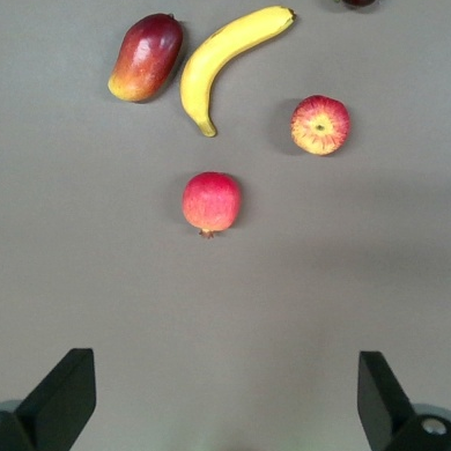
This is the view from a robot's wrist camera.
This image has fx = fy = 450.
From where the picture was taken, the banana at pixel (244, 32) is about 55.5 cm away.
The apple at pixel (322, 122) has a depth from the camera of 54.5 cm.
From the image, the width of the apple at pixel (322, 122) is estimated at 7.3 cm.
